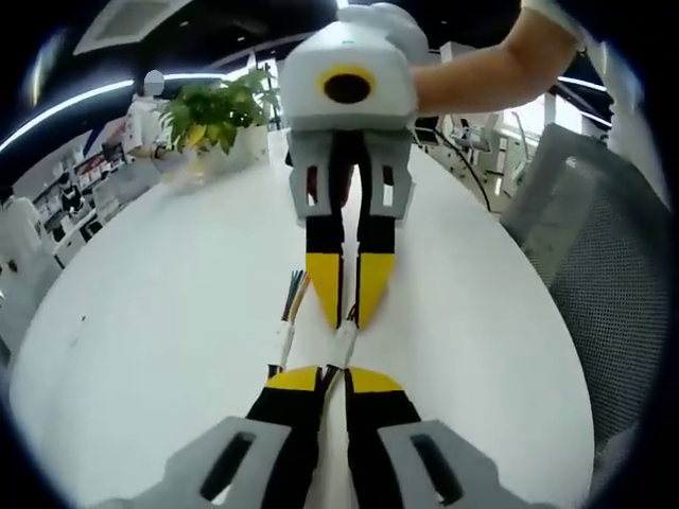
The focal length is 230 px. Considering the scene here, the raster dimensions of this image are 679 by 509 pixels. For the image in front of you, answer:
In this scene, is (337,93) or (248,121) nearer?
(337,93)

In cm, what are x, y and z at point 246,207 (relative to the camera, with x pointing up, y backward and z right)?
(9.0, -33.9, -14.9)

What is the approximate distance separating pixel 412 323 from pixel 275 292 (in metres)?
0.114

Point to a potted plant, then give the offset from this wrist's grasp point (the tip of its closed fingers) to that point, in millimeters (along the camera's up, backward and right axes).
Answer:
(218, 111), offset (430, -288, -300)

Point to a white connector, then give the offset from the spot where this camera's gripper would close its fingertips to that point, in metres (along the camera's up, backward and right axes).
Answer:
(283, 345), offset (-0.005, -0.015, -0.033)

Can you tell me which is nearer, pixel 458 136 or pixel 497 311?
pixel 497 311

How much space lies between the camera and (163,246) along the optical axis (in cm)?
28.3

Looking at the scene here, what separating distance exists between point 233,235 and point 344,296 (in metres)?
0.180

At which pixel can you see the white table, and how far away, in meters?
[159,319], 0.168 meters

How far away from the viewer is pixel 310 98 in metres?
0.091

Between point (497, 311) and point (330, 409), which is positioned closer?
point (330, 409)

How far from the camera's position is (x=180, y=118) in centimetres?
38.2

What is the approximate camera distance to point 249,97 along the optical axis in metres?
0.430

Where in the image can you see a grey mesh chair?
(605, 245)

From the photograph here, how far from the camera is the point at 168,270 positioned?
22.9 cm

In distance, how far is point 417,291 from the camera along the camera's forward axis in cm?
17.2

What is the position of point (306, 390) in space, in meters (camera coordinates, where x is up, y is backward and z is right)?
(-0.050, -0.077, -0.012)

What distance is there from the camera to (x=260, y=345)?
146 millimetres

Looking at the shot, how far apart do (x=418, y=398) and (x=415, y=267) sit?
0.115m

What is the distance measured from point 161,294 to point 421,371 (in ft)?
0.871

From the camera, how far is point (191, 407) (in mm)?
105
